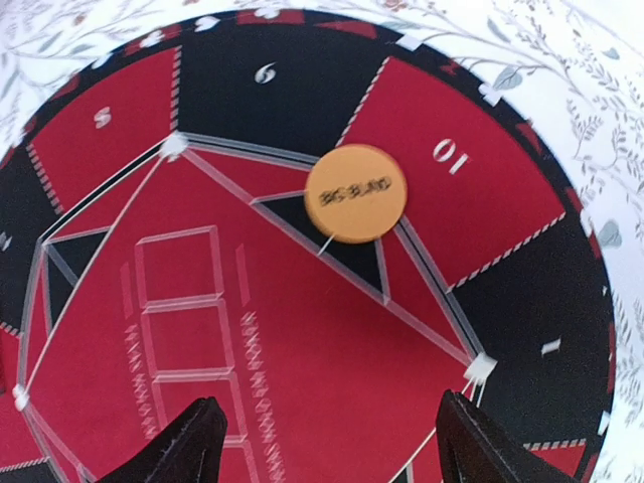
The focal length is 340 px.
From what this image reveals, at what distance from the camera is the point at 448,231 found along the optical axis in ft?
0.54

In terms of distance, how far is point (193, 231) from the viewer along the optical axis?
16.8 cm

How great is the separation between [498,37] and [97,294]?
0.30 m

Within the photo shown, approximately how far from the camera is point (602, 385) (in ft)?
0.49

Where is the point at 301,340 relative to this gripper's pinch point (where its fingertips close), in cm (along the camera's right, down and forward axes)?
(-1.2, -0.4, 6.5)

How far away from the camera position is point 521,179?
0.553 ft

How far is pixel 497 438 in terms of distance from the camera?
2.47 inches

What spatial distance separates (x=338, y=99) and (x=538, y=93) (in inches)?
5.23

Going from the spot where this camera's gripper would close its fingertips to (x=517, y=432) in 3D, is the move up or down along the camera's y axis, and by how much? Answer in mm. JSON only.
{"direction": "down", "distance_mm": 53}

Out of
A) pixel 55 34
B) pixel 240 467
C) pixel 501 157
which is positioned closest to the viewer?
pixel 240 467

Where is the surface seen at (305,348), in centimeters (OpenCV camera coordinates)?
(-0.9, 5.2, 15.8)

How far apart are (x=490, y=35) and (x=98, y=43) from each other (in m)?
0.29

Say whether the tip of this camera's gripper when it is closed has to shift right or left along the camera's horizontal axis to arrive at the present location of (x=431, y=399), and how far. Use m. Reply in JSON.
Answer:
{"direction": "right", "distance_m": 0.052}

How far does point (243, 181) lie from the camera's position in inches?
6.74

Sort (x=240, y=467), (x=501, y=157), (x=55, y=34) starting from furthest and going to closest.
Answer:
(x=55, y=34), (x=501, y=157), (x=240, y=467)

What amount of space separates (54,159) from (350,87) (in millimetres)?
199

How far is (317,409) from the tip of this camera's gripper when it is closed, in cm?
6.7

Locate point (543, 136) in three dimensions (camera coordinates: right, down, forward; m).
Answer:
(0.135, -0.063, 0.174)

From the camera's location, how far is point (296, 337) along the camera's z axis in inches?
6.24

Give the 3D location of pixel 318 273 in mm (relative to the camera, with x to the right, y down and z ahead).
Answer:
(-3, 16, 163)

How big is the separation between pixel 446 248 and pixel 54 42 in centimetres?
34.5

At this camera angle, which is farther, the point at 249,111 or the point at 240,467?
the point at 249,111

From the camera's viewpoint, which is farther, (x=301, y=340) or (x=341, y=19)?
(x=341, y=19)

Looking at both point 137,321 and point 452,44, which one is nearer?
point 137,321

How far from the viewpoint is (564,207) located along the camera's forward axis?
0.17 m

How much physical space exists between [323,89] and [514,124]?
114 millimetres

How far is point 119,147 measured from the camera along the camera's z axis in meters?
0.18
